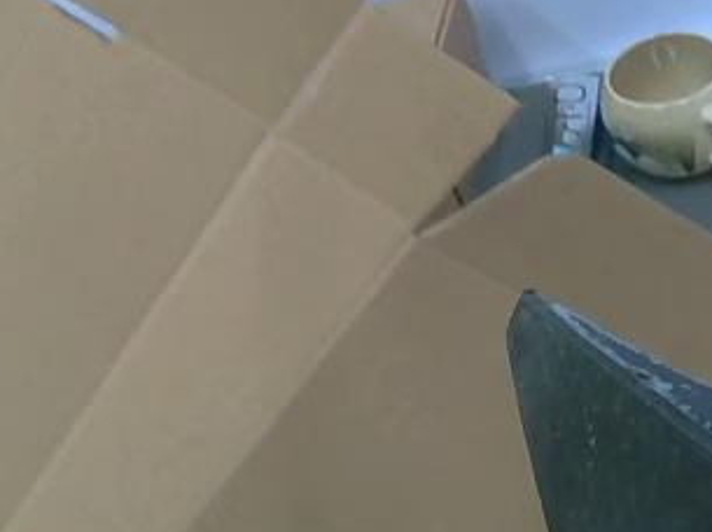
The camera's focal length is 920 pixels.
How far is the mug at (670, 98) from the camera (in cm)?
70.6
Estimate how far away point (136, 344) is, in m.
0.342
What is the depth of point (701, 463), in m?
0.087
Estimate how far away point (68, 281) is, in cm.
33.5
